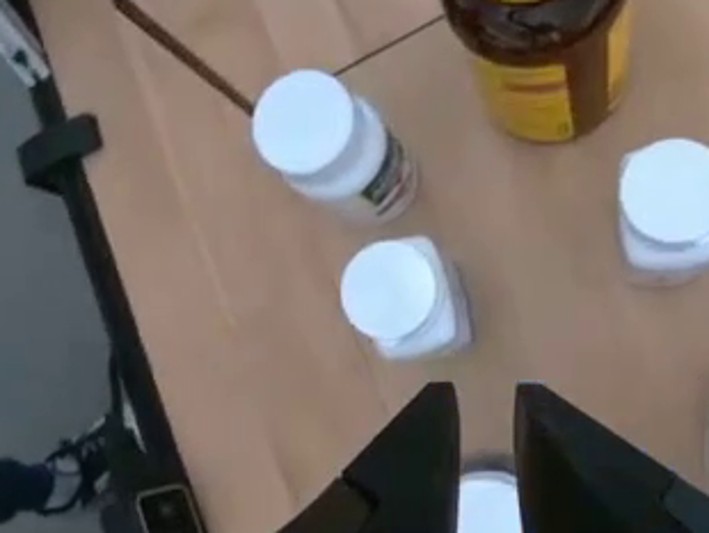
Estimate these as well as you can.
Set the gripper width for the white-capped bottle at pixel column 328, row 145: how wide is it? 4.8 cm
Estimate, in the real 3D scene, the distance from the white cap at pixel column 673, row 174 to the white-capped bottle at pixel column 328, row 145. 13.4 cm
